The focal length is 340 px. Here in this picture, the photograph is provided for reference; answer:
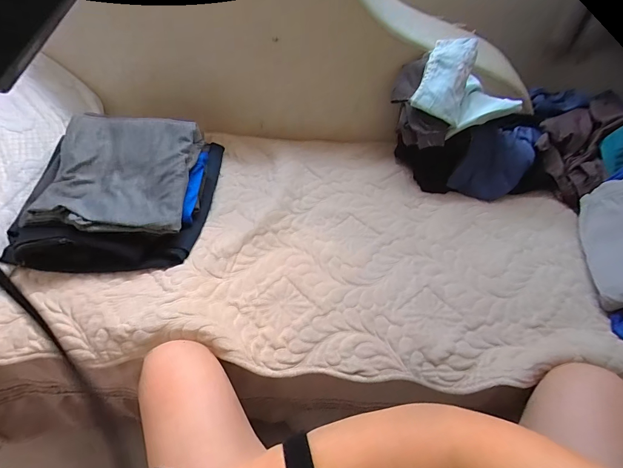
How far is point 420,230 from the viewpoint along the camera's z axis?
69.9cm

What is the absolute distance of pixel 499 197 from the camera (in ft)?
2.51

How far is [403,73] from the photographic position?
78.1 cm

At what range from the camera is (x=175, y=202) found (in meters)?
0.61

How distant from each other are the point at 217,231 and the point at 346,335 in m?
0.32

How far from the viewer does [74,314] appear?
556 millimetres

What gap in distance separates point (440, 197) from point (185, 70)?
66.2 cm

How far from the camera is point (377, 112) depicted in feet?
2.77

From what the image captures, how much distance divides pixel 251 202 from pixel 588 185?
688 millimetres

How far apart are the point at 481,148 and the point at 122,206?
734 millimetres

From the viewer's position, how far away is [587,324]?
58.9cm

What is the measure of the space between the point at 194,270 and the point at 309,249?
0.698 ft

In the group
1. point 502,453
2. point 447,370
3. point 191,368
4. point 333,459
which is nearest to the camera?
point 502,453

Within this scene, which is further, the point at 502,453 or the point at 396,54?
the point at 396,54

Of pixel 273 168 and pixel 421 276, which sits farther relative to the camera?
pixel 273 168

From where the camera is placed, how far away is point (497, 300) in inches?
23.77

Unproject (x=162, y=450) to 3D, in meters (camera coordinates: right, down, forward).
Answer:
(-0.175, 0.253, 0.402)

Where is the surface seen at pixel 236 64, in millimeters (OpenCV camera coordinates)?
(-181, -406, 824)

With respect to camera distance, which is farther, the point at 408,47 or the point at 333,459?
the point at 408,47

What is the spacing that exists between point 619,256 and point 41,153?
1.13m

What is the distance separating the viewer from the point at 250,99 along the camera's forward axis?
0.86m

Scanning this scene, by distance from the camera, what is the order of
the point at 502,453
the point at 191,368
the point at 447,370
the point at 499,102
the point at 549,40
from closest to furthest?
the point at 502,453 → the point at 191,368 → the point at 447,370 → the point at 499,102 → the point at 549,40

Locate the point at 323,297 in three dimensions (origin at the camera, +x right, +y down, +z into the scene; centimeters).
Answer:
(2.1, 10.9, 58.4)
